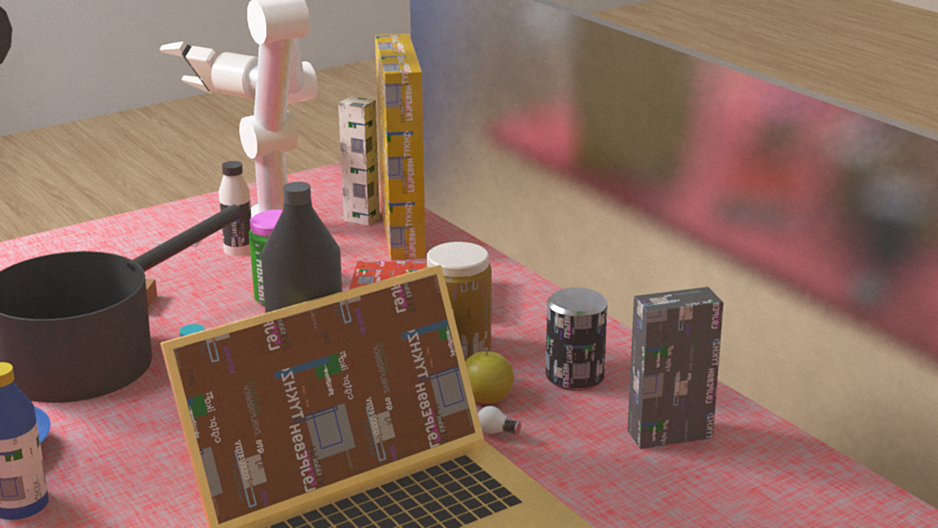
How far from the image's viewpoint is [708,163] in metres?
1.90

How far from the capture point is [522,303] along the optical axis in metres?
1.96

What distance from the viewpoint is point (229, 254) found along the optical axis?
2.11 meters

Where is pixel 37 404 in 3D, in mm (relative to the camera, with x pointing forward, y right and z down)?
(1719, -528, 172)

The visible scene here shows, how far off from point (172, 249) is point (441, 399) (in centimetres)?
47.2

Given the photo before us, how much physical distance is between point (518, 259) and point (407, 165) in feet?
1.28

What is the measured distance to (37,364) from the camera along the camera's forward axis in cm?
169.9

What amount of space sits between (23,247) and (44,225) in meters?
2.17

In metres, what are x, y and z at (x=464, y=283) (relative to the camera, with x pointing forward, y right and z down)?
(1.754, -0.006, 0.024)

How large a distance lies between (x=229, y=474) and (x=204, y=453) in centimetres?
3.6

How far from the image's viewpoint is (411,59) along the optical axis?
2.03 meters

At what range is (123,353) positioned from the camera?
1.74 meters

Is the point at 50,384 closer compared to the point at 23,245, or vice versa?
the point at 50,384

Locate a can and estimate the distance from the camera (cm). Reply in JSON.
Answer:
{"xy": [576, 338], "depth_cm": 170.6}

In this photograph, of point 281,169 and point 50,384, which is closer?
point 50,384

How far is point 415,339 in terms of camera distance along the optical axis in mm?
1584

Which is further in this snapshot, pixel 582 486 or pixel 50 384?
pixel 50 384

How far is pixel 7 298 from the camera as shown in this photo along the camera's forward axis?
5.947 ft

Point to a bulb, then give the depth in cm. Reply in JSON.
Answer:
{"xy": [497, 422], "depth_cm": 163.2}
